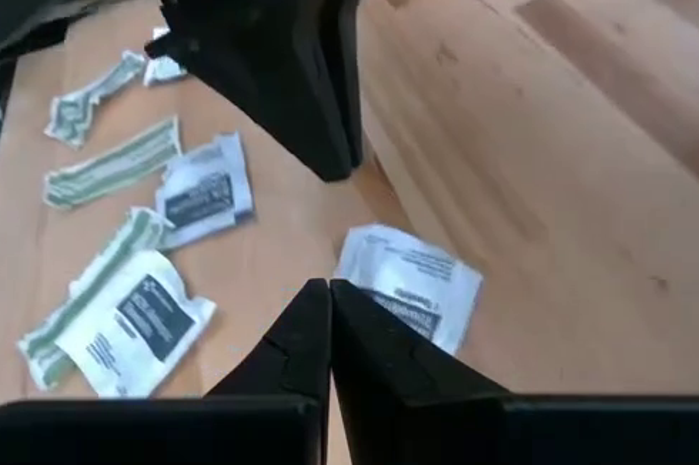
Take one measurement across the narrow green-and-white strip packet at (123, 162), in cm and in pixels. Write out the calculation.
Physical span ~ 8.7 cm
Opposite edges: (44, 199), (179, 137)
Span in pixels = sqrt((179 - 44)**2 + (199 - 137)**2) = 149 px
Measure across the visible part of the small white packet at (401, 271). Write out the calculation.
Physical span ~ 5.4 cm
Opposite edges: (346, 235), (470, 317)
Span in pixels = sqrt((470 - 346)**2 + (317 - 235)**2) = 149 px
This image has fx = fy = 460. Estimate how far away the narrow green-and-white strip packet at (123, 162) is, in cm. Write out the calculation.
Distance from the camera = focal length * physical span / span in pixels = 460 * 8.7 / 149 = 26.9 cm
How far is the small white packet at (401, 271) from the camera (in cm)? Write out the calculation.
Distance from the camera = focal length * physical span / span in pixels = 460 * 5.4 / 149 = 16.7 cm
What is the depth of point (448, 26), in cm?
22.8
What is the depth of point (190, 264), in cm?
20.3
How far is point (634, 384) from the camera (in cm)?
12.5
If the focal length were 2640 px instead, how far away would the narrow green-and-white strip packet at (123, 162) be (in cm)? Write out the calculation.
Distance from the camera = focal length * physical span / span in pixels = 2640 * 8.7 / 149 = 154.1 cm
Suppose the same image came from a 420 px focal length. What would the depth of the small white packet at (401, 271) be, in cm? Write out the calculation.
Distance from the camera = focal length * physical span / span in pixels = 420 * 5.4 / 149 = 15.2 cm
